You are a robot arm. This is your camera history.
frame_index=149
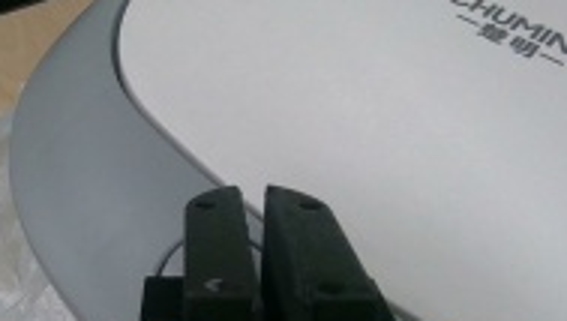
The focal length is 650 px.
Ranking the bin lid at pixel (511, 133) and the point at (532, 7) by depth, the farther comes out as the point at (532, 7).
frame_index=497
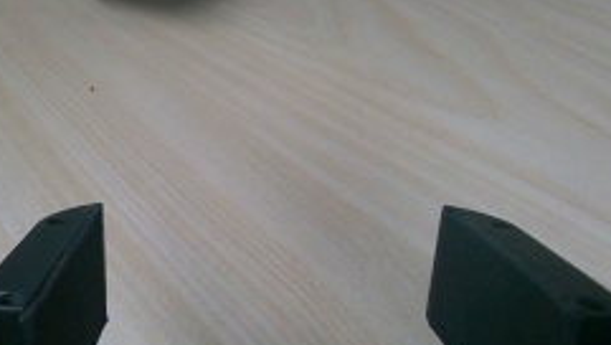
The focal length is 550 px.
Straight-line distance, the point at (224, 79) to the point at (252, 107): 0.7 in.
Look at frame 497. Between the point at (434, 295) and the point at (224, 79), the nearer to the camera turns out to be the point at (434, 295).
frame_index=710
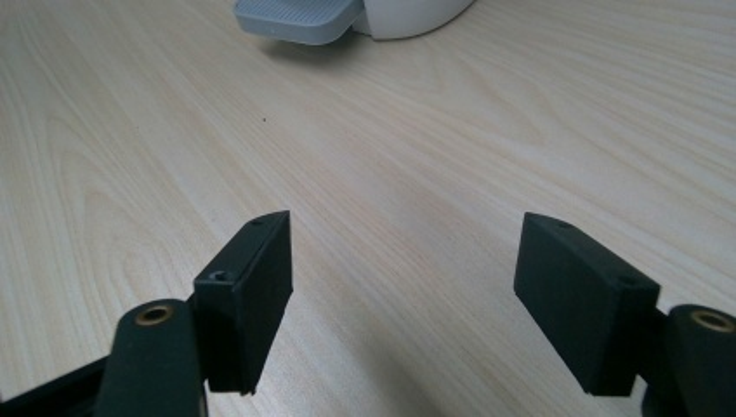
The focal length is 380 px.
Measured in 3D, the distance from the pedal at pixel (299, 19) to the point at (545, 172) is 5.4 in.
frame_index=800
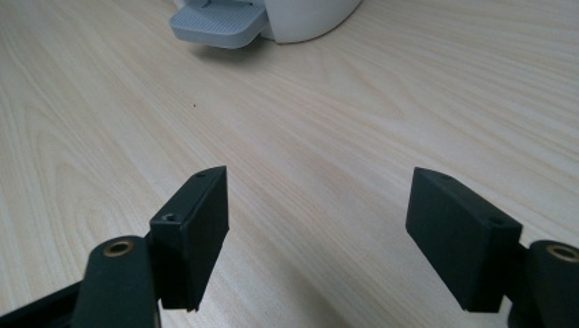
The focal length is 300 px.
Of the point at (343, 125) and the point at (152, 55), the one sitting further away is the point at (152, 55).
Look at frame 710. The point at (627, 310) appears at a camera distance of 2.5 in.
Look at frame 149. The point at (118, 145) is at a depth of 5.2 in.
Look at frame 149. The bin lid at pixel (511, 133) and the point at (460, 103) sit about 0.5 in from each other.
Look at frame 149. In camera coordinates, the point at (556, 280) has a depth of 4.8 in.
